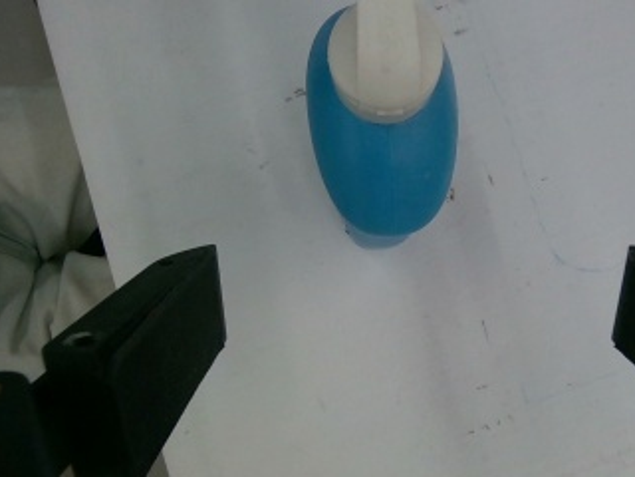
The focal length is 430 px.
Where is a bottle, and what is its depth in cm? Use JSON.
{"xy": [380, 80], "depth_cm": 11.6}
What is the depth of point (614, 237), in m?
0.31
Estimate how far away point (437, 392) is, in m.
0.30
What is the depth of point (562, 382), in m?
0.30
